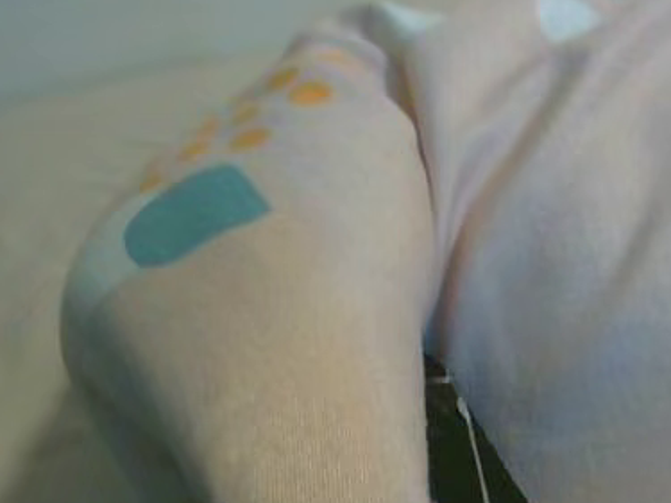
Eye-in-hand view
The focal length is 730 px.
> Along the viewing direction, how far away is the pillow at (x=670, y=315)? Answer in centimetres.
9 cm
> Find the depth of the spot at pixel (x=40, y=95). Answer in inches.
33 in
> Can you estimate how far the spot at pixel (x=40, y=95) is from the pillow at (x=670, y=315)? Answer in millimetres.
860 mm
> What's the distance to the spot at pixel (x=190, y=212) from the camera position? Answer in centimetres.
9 cm
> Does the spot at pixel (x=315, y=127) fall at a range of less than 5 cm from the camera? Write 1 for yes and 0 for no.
0
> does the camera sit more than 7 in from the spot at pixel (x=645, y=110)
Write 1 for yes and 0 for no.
0
